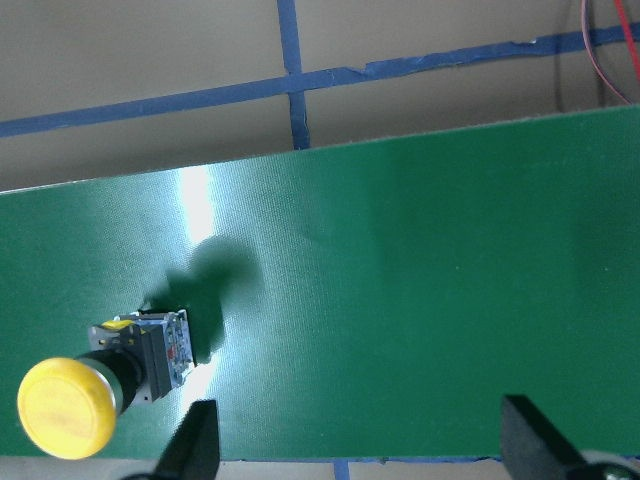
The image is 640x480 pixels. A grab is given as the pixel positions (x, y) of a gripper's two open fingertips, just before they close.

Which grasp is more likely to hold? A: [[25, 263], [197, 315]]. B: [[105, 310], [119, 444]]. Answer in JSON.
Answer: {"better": "B", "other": "misses"}

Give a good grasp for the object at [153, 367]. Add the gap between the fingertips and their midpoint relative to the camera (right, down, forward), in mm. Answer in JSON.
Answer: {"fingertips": [[81, 285], [139, 464]], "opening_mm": 86, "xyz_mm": [-94, 61, 208]}

